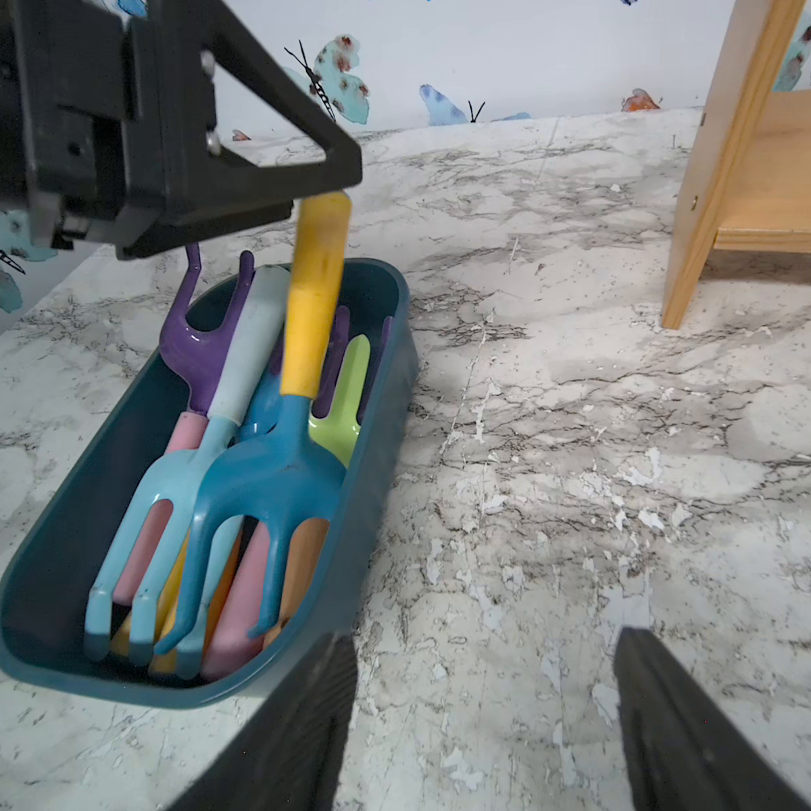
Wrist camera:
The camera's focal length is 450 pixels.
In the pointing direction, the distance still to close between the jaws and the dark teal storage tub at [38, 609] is 3.6 in.
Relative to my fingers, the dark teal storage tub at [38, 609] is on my left.
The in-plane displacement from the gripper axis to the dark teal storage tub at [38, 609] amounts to 8.4 in left and 3.7 in down.
